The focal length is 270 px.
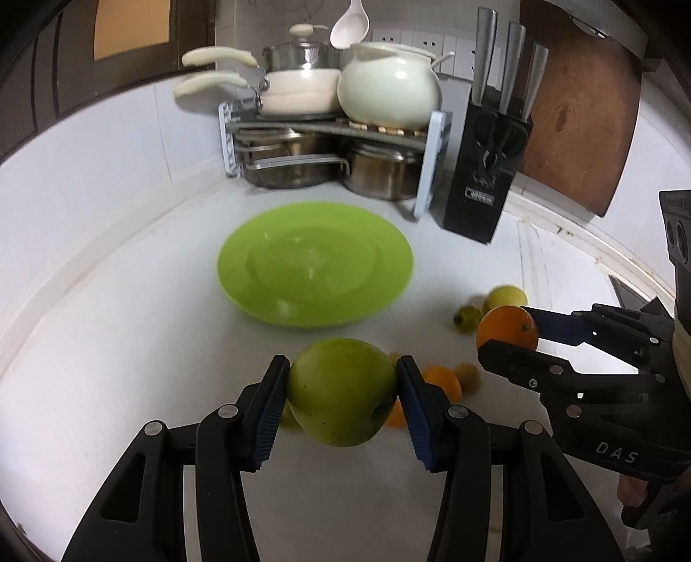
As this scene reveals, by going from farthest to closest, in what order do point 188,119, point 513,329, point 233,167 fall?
point 233,167, point 188,119, point 513,329

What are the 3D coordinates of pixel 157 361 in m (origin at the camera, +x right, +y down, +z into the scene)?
(-0.176, 0.064, 0.203)

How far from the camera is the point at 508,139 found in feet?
0.78

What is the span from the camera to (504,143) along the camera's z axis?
9.57 inches

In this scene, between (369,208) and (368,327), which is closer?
(368,327)

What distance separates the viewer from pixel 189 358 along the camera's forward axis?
21.0cm

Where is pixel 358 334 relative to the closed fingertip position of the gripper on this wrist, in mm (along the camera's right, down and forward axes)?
(15, 3, 110)

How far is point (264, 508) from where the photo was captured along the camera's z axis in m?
0.13

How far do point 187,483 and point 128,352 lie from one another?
0.491 feet

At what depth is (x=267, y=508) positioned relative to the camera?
5.20 inches

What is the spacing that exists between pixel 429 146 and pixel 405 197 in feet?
0.48

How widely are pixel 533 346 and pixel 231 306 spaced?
26.2 cm

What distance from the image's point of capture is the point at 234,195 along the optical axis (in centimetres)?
44.2

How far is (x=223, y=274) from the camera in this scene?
261 millimetres

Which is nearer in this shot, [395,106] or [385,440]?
[385,440]

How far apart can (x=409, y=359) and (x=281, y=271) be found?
8.17 inches

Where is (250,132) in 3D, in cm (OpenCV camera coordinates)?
(-15.5, -27.2, 37.0)

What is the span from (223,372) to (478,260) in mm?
338

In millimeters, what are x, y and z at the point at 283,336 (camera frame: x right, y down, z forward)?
(-53, 38, 236)

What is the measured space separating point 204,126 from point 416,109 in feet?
1.29

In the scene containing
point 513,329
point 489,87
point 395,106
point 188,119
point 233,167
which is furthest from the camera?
point 233,167

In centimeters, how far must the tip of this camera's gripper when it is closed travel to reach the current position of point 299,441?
8.8

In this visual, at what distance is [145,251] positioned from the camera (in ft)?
1.05

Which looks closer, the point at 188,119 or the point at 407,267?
the point at 407,267

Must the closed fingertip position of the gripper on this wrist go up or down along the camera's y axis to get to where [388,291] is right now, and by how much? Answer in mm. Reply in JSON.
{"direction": "up", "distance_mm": 37}

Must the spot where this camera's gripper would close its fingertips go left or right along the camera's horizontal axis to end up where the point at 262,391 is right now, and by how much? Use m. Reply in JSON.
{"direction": "left", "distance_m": 0.029}

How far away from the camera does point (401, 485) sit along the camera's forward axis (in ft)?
0.49
